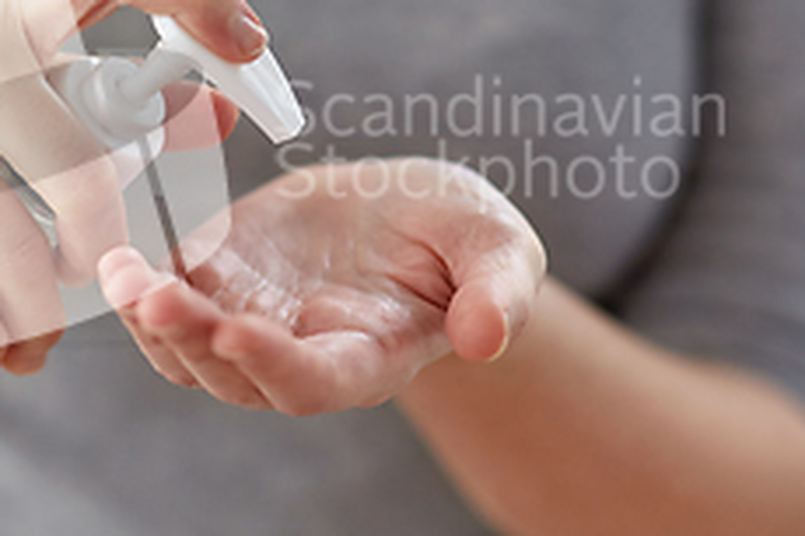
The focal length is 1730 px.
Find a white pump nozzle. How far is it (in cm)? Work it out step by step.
Location: (239, 82)
Opposite edges: (152, 19), (302, 124)
Span in pixels = √((302 − 152)² + (124 − 19)²) = 183 px
True span ≈ 3.7 cm
Distance from the camera = focal length × true span / span in pixels = 1730 × 3.7 / 183 = 35.0 cm
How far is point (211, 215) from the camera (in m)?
0.36
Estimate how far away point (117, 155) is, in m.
0.34
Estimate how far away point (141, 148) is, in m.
0.34
